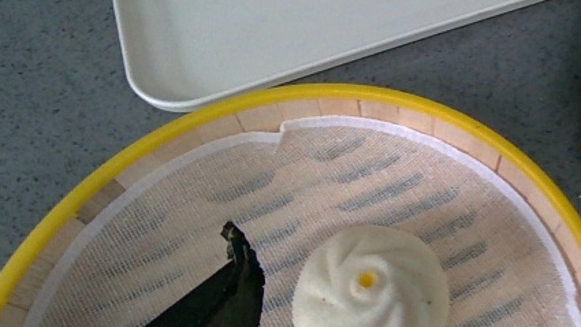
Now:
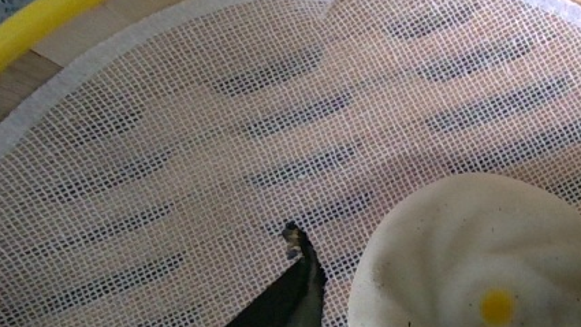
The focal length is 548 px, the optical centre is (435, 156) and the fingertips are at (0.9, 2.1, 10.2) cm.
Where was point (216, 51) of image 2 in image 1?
[211, 177]
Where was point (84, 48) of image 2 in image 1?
[139, 177]
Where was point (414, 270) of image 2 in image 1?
[325, 270]
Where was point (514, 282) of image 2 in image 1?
[375, 267]
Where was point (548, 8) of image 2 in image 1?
[401, 135]
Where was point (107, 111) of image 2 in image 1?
[146, 216]
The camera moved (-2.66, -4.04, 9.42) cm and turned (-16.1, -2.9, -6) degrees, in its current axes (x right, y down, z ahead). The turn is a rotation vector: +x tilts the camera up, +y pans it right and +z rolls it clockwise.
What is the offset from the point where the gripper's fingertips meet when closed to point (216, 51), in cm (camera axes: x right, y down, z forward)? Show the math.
Match in image 1: (211, 177)
Lens distortion: small
With the camera's turn undone = (211, 177) rotated by (16.1, 2.9, 6) degrees = (243, -1)
Parallax in y = -1 − 51 = -52 px
Pixels from centre = -1 − 156 = -157 px
Depth = (focal length × move down − pixels from centre × move ahead) ÷ parallax = (548 × (-4.04) − (-157) × 9.42) ÷ (-52) = (-2213.92 − (-1478.94)) ÷ (-52) = -734.98 ÷ (-52) = 14.1 cm
Right of the camera = (x − centre x) × depth ÷ focal length = (216 − 435) × 14.1 ÷ 548 = -5.6 cm
Down from the camera = (y − centre y) × depth ÷ focal length = (51 − 156) × 14.1 ÷ 548 = -2.7 cm
Offset = (right, down, depth) − fingertips = (-5.6, -2.7, 14.1) − (0.9, 2.1, 10.2) = (-6.5, -4.8, 3.9) cm
Would closing now pinch that exact spot? no
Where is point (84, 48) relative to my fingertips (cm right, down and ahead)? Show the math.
Match in image 1: (139, 177)
Lens distortion: small
With the camera's turn undone = (139, 177) rotated by (16.1, 2.9, 6) degrees = (171, -8)
Parallax in x = 171 − 84 = 87 px
Pixels from centre = 171 − 435 = -264 px
Depth = (focal length × move right − pixels from centre × move ahead) ÷ parallax = (548 × (-2.66) − (-264) × 9.42) ÷ 87 = (-1457.68 − (-2486.88)) ÷ 87 = 1029.2 ÷ 87 = 11.8 cm
Right of the camera ≈ -7.7 cm
Down from the camera ≈ -2.4 cm
Offset = (right, down, depth) − fingertips = (-7.7, -2.4, 11.8) − (0.9, 2.1, 10.2) = (-8.6, -4.5, 1.6) cm
Would closing now pinch that exact spot? no
